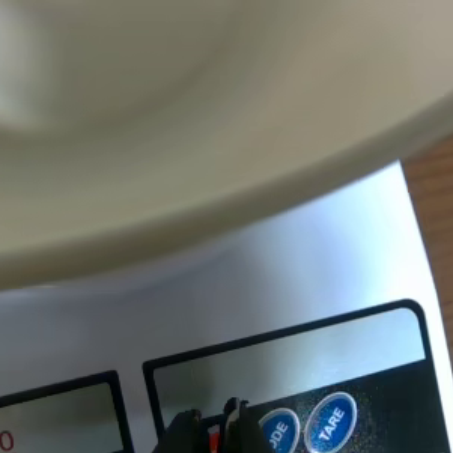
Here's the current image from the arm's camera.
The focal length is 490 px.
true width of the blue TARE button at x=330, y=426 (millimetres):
15
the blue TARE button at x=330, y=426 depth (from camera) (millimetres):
113
